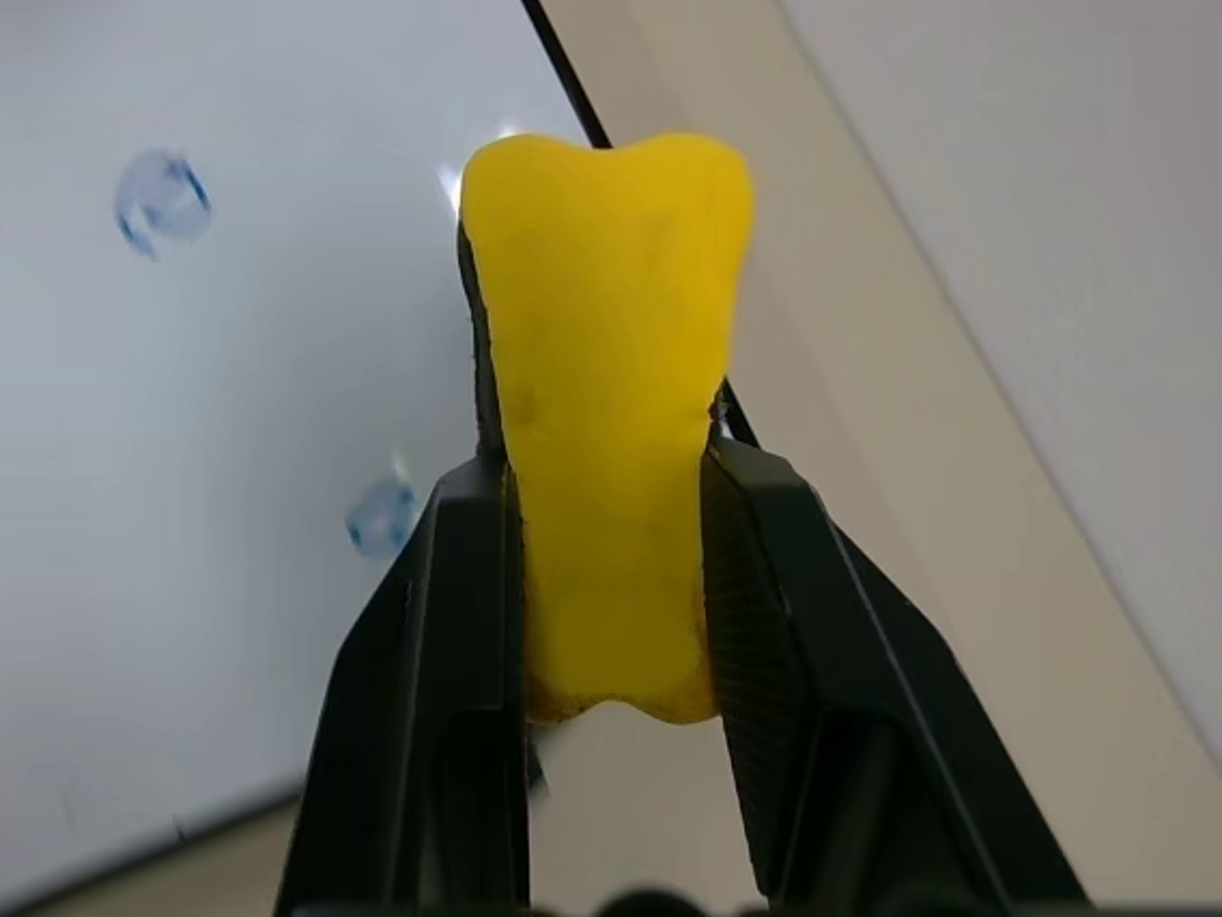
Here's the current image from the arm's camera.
<question>A laser rangefinder at the camera fires one pulse that strikes both the blue drawing and the small yellow foam-like eraser block @ (x=607, y=250). Does the reflection off the blue drawing come back later?</question>
<answer>Yes.</answer>
<question>Does nudging the blue drawing toward the left edge of the picture mean closing in on the small yellow foam-like eraser block @ (x=607, y=250) sideways?</question>
<answer>No.</answer>
<question>If this photo were flipped horizontally, which side of the blue drawing would the small yellow foam-like eraser block @ (x=607, y=250) appear on, left or right?</question>
<answer>Left.</answer>
<question>First claim: the small yellow foam-like eraser block @ (x=607, y=250) is nearer the camera than the blue drawing. Second claim: the blue drawing is nearer the camera than the small yellow foam-like eraser block @ (x=607, y=250). Which is true, the second claim or the first claim?</question>
<answer>The first claim.</answer>
